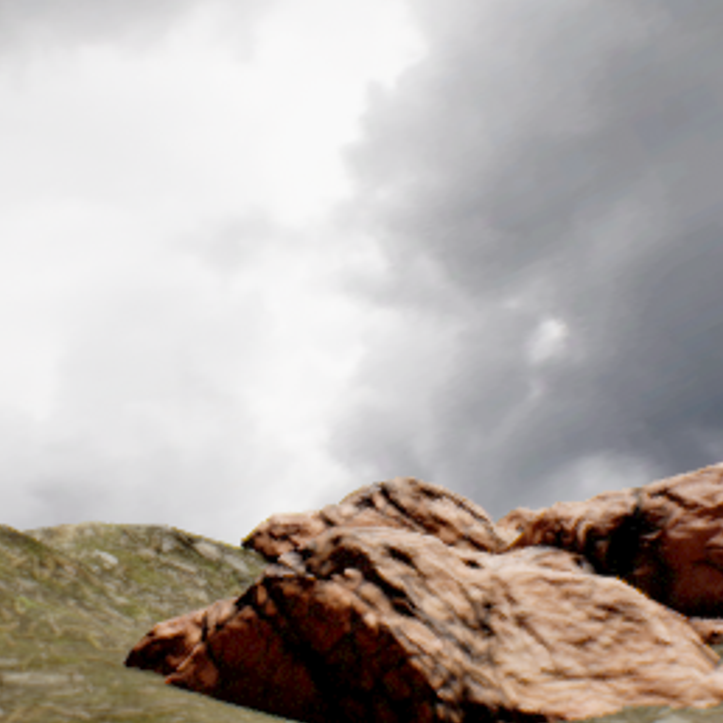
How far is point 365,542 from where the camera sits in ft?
103

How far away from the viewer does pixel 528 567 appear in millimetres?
32486

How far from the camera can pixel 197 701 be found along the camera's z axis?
85.4 feet

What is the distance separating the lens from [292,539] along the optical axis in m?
53.1

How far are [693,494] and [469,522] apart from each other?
21.2 meters

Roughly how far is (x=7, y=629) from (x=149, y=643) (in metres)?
6.83

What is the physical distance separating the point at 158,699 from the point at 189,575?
21.0 meters

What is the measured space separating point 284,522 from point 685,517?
86.1 ft

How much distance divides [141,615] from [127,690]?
1310 cm

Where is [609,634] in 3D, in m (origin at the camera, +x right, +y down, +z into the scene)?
(7.12, 8.16, 28.13)

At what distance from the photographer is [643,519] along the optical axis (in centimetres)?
3500

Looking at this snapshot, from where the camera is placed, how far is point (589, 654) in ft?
90.4

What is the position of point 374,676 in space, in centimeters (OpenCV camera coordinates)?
(14, 900, 2616)

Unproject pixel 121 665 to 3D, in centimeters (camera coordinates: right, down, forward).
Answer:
(-838, 1045, 3046)

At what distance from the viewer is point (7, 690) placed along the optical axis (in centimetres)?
2764

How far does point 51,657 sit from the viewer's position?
30.6 m

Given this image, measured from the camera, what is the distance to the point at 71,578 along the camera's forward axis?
4141 centimetres

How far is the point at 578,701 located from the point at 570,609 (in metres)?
4.28
